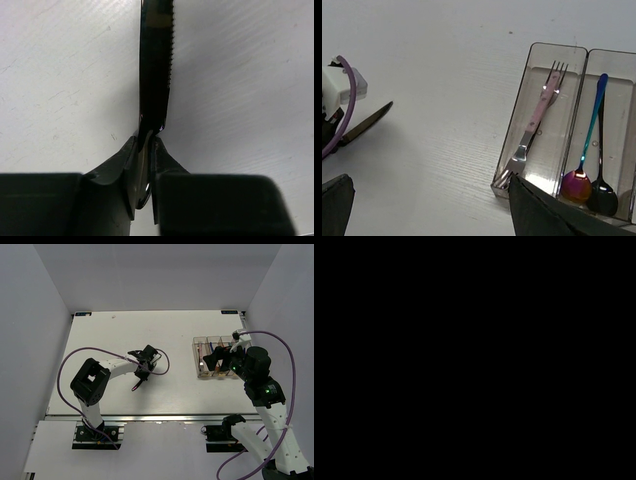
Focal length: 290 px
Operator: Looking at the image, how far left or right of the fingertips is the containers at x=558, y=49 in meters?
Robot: 0.172 metres to the right
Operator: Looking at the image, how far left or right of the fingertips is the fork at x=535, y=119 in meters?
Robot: 0.135 metres to the right
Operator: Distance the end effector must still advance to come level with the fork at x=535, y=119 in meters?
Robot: 0.209 metres
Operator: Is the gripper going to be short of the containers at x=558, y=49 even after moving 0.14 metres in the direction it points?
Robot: yes
